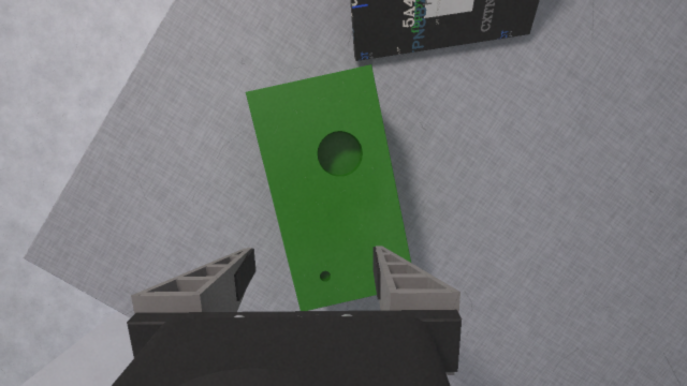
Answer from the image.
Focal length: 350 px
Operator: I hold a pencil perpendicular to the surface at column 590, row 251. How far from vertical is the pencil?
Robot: 0 deg
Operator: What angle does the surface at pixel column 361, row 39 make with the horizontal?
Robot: 39 deg
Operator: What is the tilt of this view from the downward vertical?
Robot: 8 deg
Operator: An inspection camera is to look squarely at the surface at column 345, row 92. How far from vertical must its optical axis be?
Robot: 0 deg
